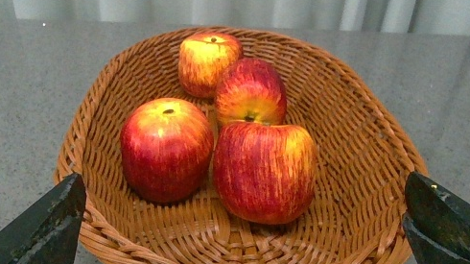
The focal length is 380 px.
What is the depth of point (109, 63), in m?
0.368
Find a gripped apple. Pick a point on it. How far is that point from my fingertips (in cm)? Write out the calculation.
Where the fingertips would meet: at (237, 179), depth ≈ 10.2 cm
Gripped apple: at (167, 135), depth ≈ 25.7 cm
Ahead = object depth − fingertip depth = 25.7 − 10.2 = 15.5 cm
Right of the fingertips ≈ -3.3 cm
Down from the fingertips ≈ 0.3 cm
Total distance = √(ahead² + right² + down²) = √(15.5² + (-3.3)² + 0.3²) = 15.9 cm
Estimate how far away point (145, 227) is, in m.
0.261
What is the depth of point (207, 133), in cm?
27.4
